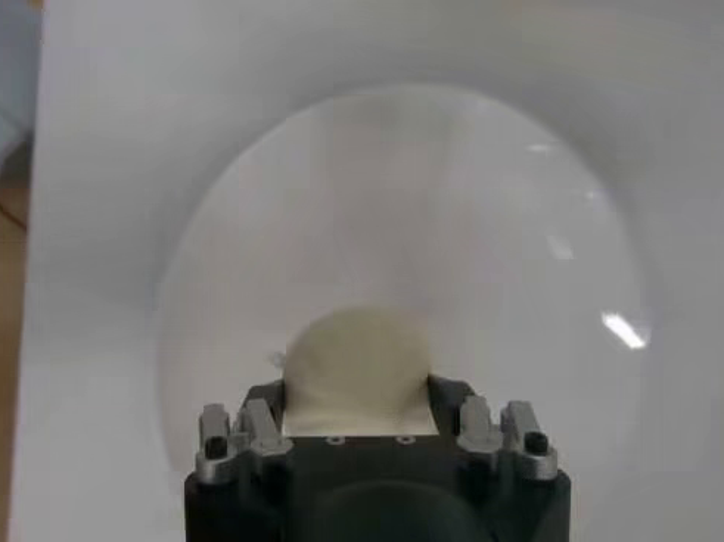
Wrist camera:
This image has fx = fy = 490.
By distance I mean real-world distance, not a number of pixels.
est. distance the point at (648, 243) to the point at (174, 504) ... 36 centimetres
est. distance the point at (506, 99) to the point at (12, 314) ... 94 centimetres
est. distance the point at (581, 128) to the point at (108, 158) ... 30 centimetres
depth reading for the point at (174, 504) ... 27 centimetres
